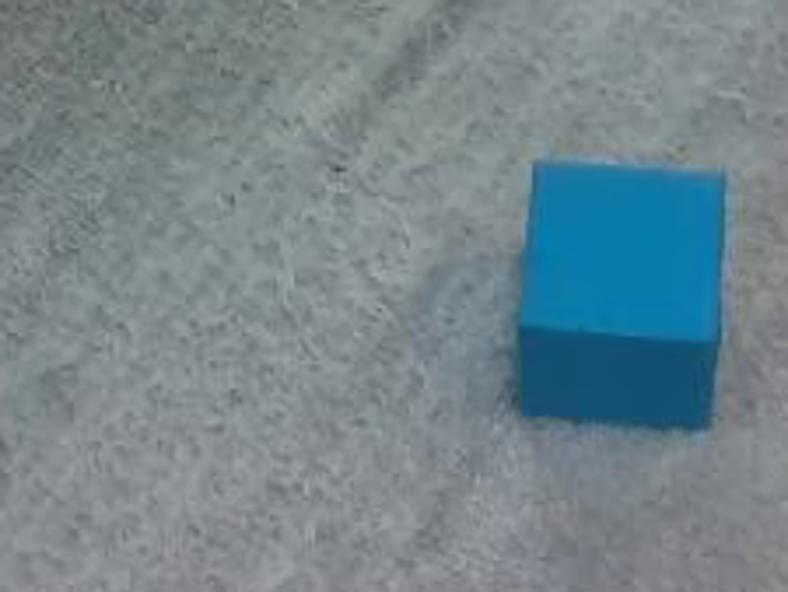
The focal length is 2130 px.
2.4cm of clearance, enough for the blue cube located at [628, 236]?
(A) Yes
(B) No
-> B
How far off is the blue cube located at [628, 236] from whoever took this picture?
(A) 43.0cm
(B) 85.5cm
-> A
